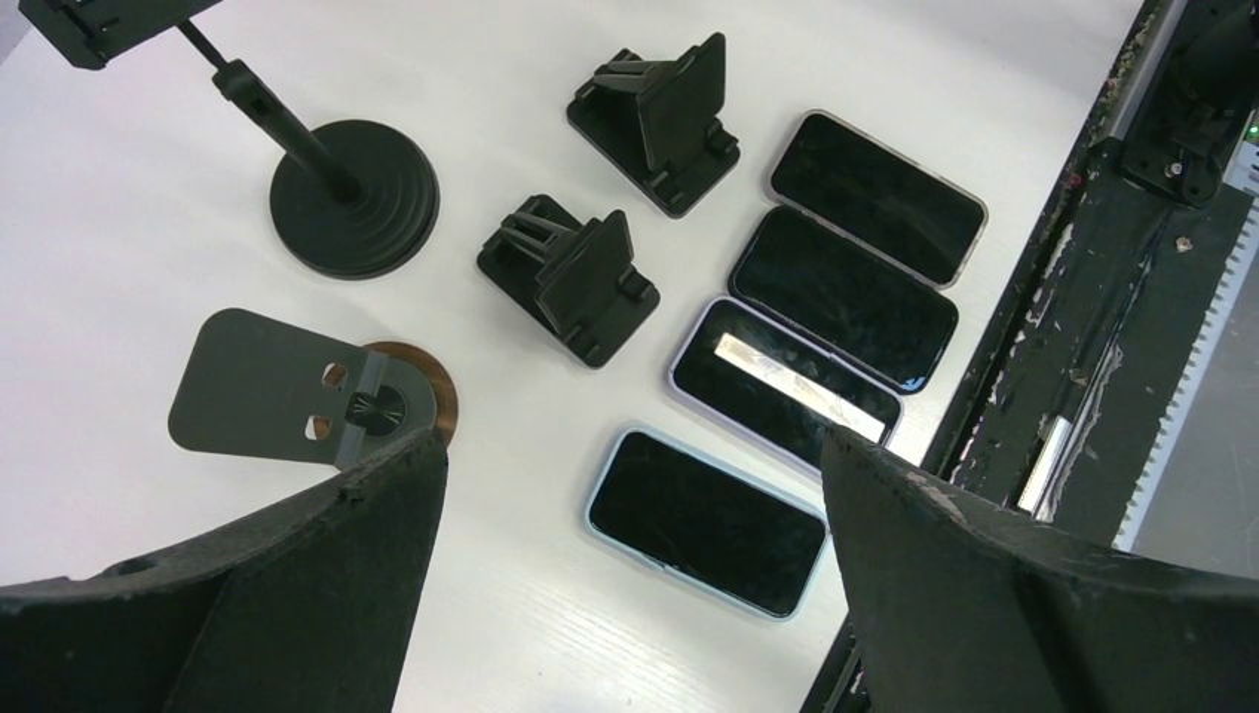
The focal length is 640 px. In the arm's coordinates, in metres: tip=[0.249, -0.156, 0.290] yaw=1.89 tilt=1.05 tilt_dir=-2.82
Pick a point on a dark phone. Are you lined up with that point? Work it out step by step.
Dark phone: pixel (811, 278)
Spot straight below the gripper: (636, 458)
Gap right in the picture ~ 0.120 m
Gap up in the picture ~ 0.120 m
Picture right, in the arm's axes = (cos(yaw), sin(yaw)) = (cos(1.89), sin(1.89)) = (-0.314, 0.949)
Picture up, in the arm's axes = (-sin(yaw), cos(yaw)) = (-0.949, -0.314)
Move = gap right * picture right + gap up * picture up = 0.120 * (-0.314, 0.949) + 0.120 * (-0.949, -0.314) = (-0.152, 0.076) m
New position = tip + move = (0.249, -0.156) + (-0.152, 0.076) = (0.097, -0.080) m
Length of the move = sqrt((-0.152)**2 + 0.076**2) = 0.170 m
Lined up (within 0.02 m)? 0.170 >= 0.02, so no
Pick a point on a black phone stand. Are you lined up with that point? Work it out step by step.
Black phone stand: pixel (645, 107)
Spot straight below the gripper: (636, 458)
Gap right in the picture ~ 0.006 m
Gap up in the picture ~ 0.192 m
Picture right, in the arm's axes = (cos(yaw), sin(yaw)) = (cos(1.89), sin(1.89)) = (-0.314, 0.949)
Picture up, in the arm's axes = (-sin(yaw), cos(yaw)) = (-0.949, -0.314)
Move = gap right * picture right + gap up * picture up = 0.006 * (-0.314, 0.949) + 0.192 * (-0.949, -0.314) = (-0.184, -0.055) m
New position = tip + move = (0.249, -0.156) + (-0.184, -0.055) = (0.065, -0.211) m
Length of the move = sqrt((-0.184)**2 + (-0.055)**2) = 0.192 m
Lined up (within 0.02 m)? 0.192 >= 0.02, so no
